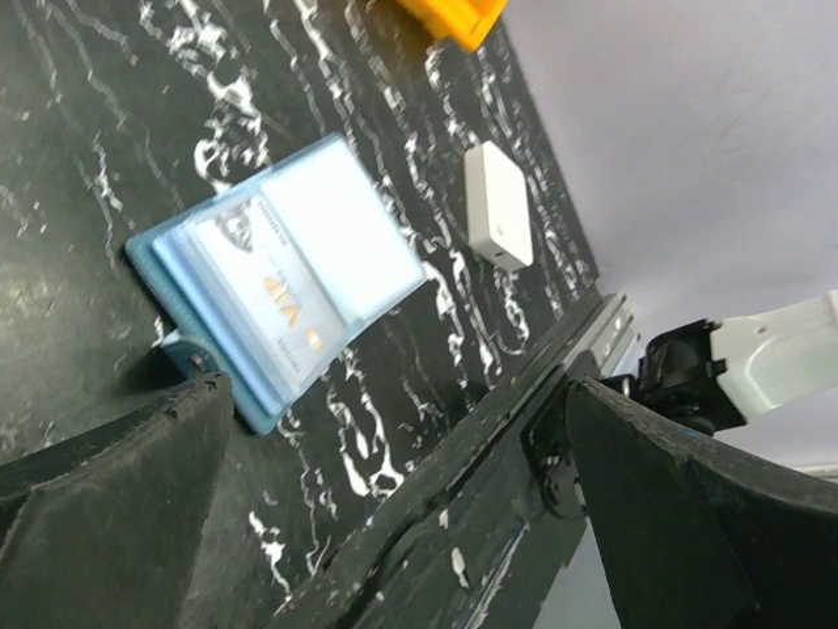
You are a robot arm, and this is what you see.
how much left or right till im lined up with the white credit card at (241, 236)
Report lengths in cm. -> left by 7.5 cm
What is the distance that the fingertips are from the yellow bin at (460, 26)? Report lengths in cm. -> 44.3 cm
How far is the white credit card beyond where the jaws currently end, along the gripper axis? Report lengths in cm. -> 11.9 cm
